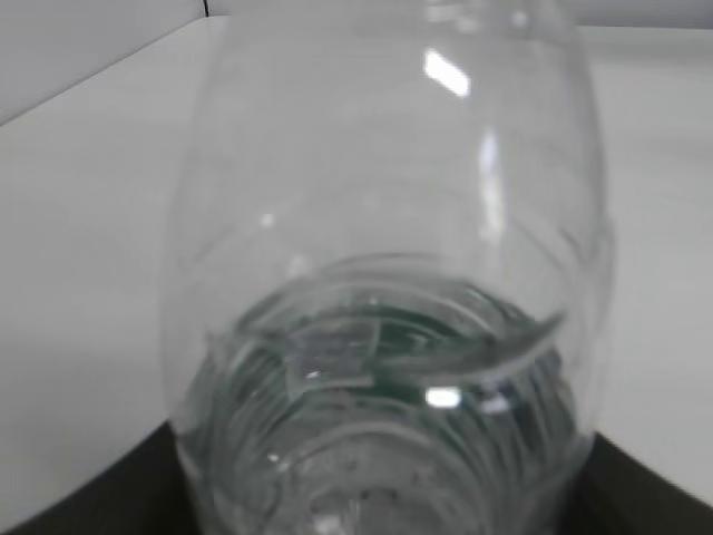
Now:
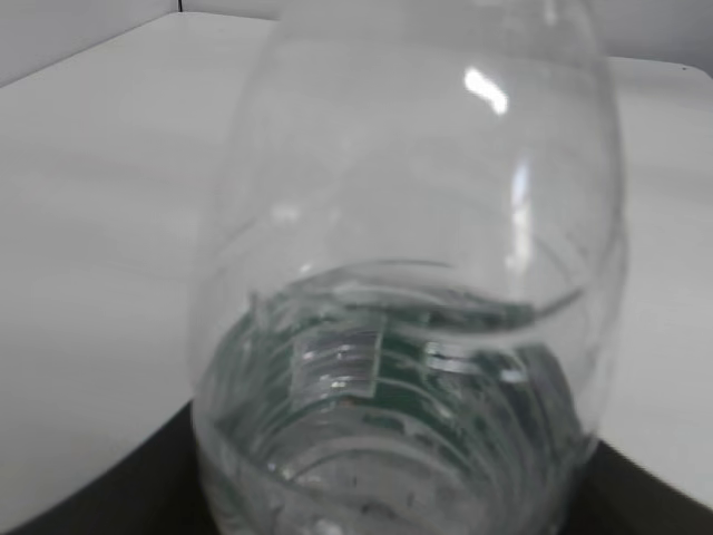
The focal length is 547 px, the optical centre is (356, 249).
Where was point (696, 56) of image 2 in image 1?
out of view
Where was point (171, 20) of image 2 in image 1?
[196, 26]
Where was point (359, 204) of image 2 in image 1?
[400, 190]
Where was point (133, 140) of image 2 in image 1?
[173, 144]
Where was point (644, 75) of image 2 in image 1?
[688, 37]
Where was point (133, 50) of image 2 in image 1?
[166, 56]
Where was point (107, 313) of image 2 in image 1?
[162, 312]
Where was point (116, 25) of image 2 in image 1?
[148, 32]
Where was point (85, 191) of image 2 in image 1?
[131, 195]
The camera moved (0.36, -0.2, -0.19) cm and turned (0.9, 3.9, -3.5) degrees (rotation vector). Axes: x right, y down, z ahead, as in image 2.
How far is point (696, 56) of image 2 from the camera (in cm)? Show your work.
Match in image 1: out of view, so can't triangulate
Estimated depth ≈ 57.8 cm
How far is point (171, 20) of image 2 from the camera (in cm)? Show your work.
Match in image 1: (196, 26)
Lens distortion: small
Without the rotation = (196, 26) rotated by (-0.9, -3.9, 3.5) degrees = (170, 21)
Shift in x = 170 - 171 = -1 px, too small to triangulate
Estimated depth ≈ 61.9 cm
